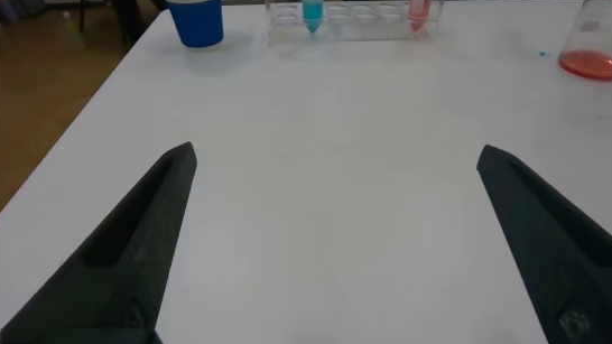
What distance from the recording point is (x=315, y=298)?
0.777ft

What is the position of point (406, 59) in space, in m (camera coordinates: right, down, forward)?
(0.131, -0.146, 0.470)

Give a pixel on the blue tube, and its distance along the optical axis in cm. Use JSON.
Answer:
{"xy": [313, 3], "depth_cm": 47.5}

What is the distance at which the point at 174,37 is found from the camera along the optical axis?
53.1 centimetres

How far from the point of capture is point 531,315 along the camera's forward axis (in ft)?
0.736

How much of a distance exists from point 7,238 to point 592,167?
490 millimetres

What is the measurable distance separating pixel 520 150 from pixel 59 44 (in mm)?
2743

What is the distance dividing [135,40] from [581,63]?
2.199 metres

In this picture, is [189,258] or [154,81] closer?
[189,258]

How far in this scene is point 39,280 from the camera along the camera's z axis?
0.253 m

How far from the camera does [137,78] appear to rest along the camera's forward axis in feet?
1.468

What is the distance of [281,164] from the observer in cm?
33.0

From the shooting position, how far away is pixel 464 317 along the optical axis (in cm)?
22.5

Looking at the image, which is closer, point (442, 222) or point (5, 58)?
point (442, 222)

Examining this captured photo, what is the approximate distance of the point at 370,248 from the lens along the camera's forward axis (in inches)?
10.39

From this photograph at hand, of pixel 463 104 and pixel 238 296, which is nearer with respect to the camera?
pixel 238 296

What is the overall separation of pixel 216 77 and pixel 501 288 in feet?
1.212

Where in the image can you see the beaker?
(597,26)

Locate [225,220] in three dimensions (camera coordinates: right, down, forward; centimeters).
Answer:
(-6.3, 3.8, 28.5)
